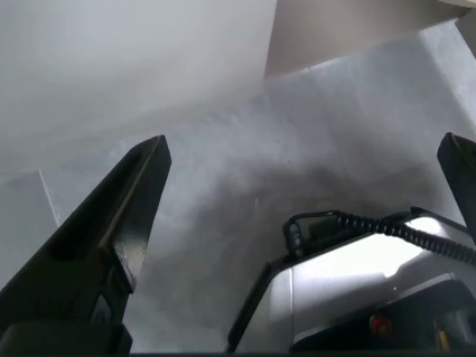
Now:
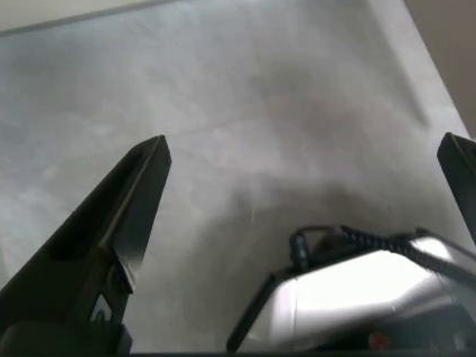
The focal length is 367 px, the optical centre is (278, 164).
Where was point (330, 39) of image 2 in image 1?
[405, 108]
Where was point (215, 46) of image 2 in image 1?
[295, 129]
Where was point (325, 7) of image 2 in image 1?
[397, 76]
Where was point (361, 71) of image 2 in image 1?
[436, 136]
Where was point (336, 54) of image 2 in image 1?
[412, 122]
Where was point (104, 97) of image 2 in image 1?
[195, 193]
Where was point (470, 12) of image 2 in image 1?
out of view
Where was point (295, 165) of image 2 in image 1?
hidden
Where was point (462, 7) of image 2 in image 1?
out of view
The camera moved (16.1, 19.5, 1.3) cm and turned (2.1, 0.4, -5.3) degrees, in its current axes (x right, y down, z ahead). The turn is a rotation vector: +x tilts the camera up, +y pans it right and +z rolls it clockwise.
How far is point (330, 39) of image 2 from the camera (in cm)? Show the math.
Match in image 1: (405, 108)
Lens distortion: small
Corrected for the turn = (405, 108) rotated by (-2.1, -0.4, 5.3) degrees = (406, 134)
Parallax in y = 134 − 39 = 95 px
Pixels from centre = 134 − 164 = -30 px
Depth = (focal length × move down − pixels from centre × move ahead) ÷ parallax = (367 × 19.5 − (-30) × 1.3) ÷ 95 = (7156.5 − (-39)) ÷ 95 = 7195.5 ÷ 95 = 75.7 cm
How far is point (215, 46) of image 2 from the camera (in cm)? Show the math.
Match in image 1: (295, 129)
Lens distortion: small
Corrected for the turn = (295, 129) rotated by (-2.1, -0.4, 5.3) degrees = (295, 144)
Parallax in y = 144 − 46 = 98 px
Pixels from centre = 144 − 164 = -20 px
Depth = (focal length × move down − pixels from centre × move ahead) ÷ parallax = (367 × 19.5 − (-20) × 1.3) ÷ 98 = (7156.5 − (-26)) ÷ 98 = 7182.5 ÷ 98 = 73.3 cm
